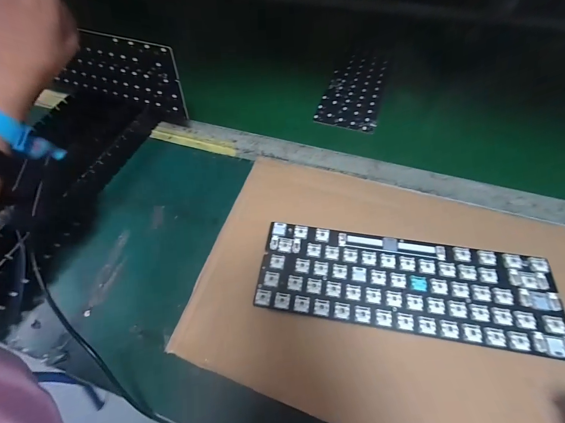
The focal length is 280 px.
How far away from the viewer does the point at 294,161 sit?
15.13 inches

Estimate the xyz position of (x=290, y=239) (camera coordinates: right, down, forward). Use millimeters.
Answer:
(9, 30, 302)

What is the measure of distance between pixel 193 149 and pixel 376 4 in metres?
0.757

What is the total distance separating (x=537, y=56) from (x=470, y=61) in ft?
0.576

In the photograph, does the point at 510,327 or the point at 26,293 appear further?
the point at 26,293

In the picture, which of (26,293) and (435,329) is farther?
(26,293)

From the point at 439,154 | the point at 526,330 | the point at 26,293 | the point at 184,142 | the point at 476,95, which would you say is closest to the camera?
the point at 526,330

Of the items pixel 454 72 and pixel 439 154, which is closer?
pixel 454 72

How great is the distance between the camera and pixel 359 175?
0.368 m

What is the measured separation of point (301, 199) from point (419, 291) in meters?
0.163

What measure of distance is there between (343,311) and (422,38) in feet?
3.679

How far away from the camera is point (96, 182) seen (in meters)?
0.358

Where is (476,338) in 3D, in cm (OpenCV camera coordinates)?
(17.0, 11.2, 24.4)

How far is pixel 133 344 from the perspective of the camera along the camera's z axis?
0.900 ft

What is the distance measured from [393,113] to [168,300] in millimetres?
1213

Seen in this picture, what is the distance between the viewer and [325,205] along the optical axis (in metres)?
0.345

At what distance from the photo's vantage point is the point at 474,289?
267 mm

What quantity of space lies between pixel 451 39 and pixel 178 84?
980 mm

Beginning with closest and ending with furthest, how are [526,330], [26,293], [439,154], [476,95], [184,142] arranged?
[526,330] < [26,293] < [184,142] < [476,95] < [439,154]

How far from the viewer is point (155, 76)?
0.361 meters

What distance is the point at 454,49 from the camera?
0.922m

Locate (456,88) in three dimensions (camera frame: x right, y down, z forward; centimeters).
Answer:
(59.9, -42.5, 95.8)

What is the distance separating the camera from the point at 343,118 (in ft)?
1.410
